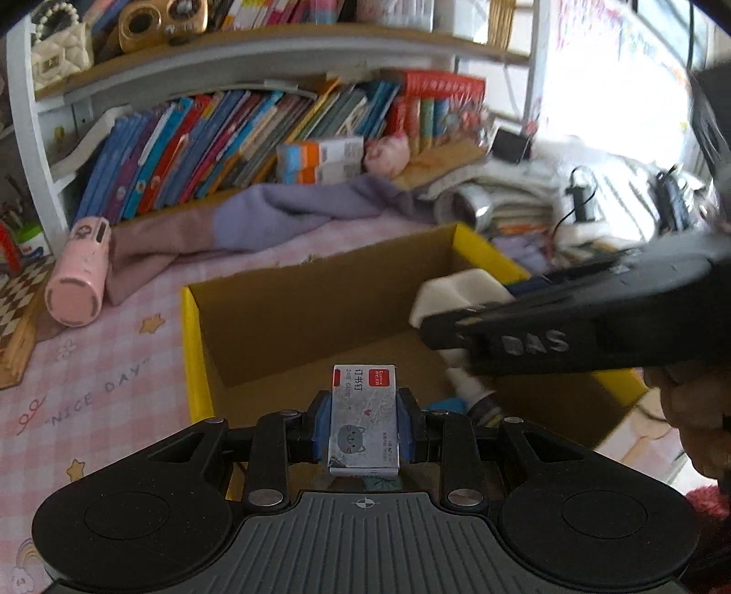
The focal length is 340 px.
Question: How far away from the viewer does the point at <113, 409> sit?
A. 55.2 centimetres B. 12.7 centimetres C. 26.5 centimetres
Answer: C. 26.5 centimetres

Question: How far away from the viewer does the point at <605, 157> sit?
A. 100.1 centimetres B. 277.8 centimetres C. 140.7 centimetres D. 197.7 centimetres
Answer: A. 100.1 centimetres

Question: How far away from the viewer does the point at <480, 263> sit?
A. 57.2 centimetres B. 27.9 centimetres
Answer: B. 27.9 centimetres

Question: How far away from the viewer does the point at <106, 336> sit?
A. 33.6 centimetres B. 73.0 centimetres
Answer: A. 33.6 centimetres

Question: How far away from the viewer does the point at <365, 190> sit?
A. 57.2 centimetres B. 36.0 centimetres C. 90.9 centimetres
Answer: A. 57.2 centimetres

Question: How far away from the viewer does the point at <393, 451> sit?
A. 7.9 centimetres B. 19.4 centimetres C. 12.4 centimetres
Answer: C. 12.4 centimetres

